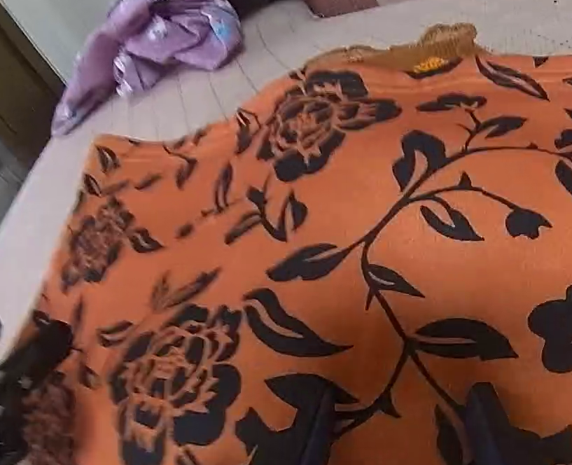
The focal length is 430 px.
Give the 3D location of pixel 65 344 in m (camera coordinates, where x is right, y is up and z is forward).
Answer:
(-0.132, -0.059, 0.223)

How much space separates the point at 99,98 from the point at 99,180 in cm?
32.5

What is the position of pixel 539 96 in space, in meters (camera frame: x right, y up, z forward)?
(0.112, 0.067, 0.168)

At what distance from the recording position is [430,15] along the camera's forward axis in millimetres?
350

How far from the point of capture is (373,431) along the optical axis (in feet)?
0.370

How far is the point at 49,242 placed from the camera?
476 mm

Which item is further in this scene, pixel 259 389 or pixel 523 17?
pixel 523 17

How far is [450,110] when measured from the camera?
0.592 ft

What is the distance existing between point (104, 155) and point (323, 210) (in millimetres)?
228

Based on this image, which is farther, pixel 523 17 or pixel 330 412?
pixel 523 17

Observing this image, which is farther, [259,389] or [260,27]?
[260,27]

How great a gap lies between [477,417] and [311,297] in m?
0.072

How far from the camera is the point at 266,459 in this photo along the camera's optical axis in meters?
0.085

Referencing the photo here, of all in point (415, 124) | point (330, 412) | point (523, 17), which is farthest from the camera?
point (523, 17)

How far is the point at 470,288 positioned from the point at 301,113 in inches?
5.56

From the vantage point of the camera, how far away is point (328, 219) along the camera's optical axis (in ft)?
0.555

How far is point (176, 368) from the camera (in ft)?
0.528

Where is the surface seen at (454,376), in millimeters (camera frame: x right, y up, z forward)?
(47, -41, 112)

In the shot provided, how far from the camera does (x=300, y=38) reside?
433mm

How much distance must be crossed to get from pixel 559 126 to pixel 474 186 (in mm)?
54

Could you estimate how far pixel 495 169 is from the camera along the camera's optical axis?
144 mm

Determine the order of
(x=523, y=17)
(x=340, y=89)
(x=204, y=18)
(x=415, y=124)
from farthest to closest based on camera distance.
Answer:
(x=204, y=18) > (x=523, y=17) > (x=340, y=89) > (x=415, y=124)

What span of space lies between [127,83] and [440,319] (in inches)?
19.45
